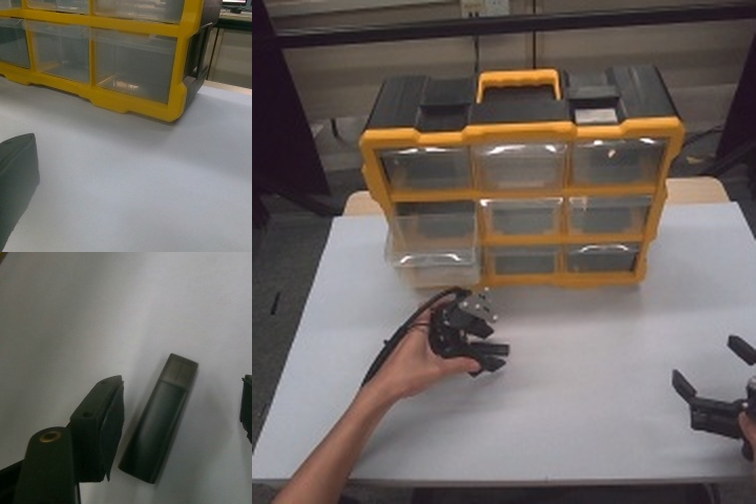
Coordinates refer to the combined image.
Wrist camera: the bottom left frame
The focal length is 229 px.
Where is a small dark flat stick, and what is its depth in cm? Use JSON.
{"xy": [159, 421], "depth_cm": 10.9}
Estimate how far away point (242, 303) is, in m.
0.14
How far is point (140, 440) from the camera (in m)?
0.11
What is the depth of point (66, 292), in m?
0.14
